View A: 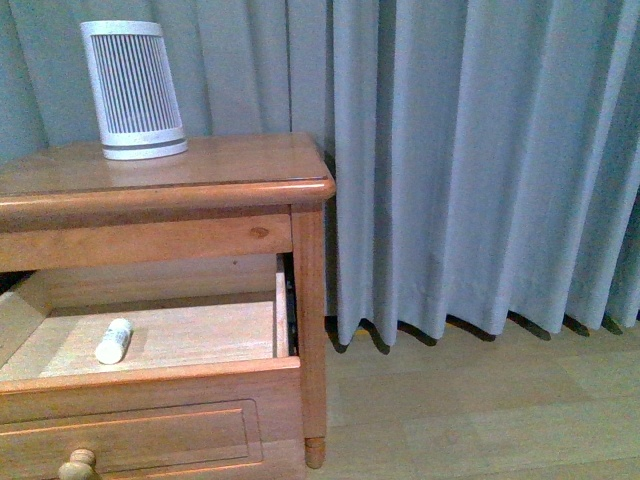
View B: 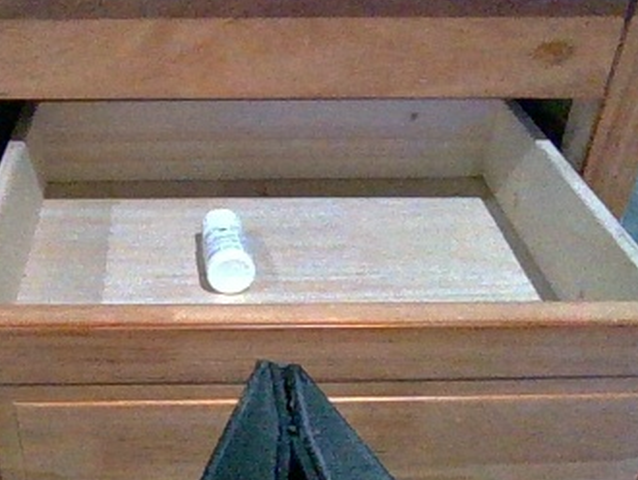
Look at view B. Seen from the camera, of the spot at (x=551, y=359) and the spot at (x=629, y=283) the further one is the spot at (x=629, y=283).
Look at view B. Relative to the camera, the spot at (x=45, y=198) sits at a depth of 0.52 m.
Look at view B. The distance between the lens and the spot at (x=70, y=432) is 0.31 m.
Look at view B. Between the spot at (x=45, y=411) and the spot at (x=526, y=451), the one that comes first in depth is the spot at (x=45, y=411).
